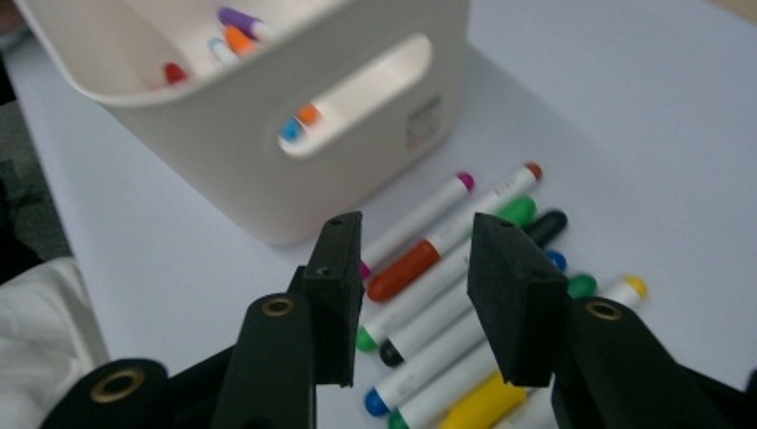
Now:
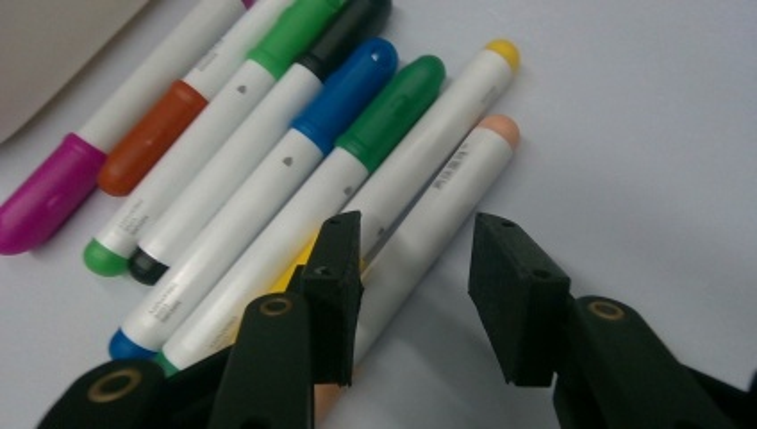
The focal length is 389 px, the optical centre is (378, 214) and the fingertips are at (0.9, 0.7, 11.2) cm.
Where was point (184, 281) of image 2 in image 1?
[413, 373]
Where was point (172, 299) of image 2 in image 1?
[407, 382]
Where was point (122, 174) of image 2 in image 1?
[382, 290]
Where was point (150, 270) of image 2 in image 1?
[393, 358]
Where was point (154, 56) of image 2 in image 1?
[409, 216]
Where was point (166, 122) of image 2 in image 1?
[414, 265]
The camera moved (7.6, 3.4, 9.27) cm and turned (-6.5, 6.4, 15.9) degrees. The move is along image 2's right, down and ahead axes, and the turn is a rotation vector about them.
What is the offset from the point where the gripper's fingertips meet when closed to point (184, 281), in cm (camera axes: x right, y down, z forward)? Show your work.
In image 1: (413, 373)
Lens distortion: small
With the camera's turn undone = (413, 373) rotated by (6.5, -6.4, -15.9) degrees = (404, 314)
Shift in x = 404 − 184 = 220 px
Pixels from centre = 404 − 378 = 26 px
Depth = (focal length × move right − pixels from centre × move ahead) / shift = (389 × 7.6 − 26 × 9.27) / 220 = (2956.4 − 241.02) / 220 = 2715.38 / 220 = 12.3 cm
Right of the camera = (x − centre x) × depth / focal length = (184 − 378) × 12.3 / 389 = -6.1 cm
Down from the camera = (y − centre y) × depth / focal length = (281 − 214) × 12.3 / 389 = 2.1 cm
From the fingertips = (right, down, depth) − fingertips = (-6.1, 2.1, 12.3) − (0.9, 0.7, 11.2) = (-7.0, 1.4, 1.1) cm
Would closing now pinch that exact spot? no
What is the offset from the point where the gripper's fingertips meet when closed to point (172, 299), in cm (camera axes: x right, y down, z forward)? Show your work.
In image 1: (407, 382)
Lens distortion: small
With the camera's turn undone = (407, 382) rotated by (6.5, -6.4, -15.9) degrees = (401, 324)
Shift in x = 401 − 172 = 229 px
Pixels from centre = 401 − 378 = 23 px
Depth = (focal length × move right − pixels from centre × move ahead) / shift = (389 × 7.6 − 23 × 9.27) / 229 = (2956.4 − 213.21) / 229 = 2743.19 / 229 = 12.0 cm
Right of the camera = (x − centre x) × depth / focal length = (172 − 378) × 12.0 / 389 = -6.4 cm
Down from the camera = (y − centre y) × depth / focal length = (299 − 214) × 12.0 / 389 = 2.6 cm
From the fingertips = (right, down, depth) − fingertips = (-6.4, 2.6, 12.0) − (0.9, 0.7, 11.2) = (-7.3, 1.9, 0.8) cm
Would closing now pinch that exact spot? no
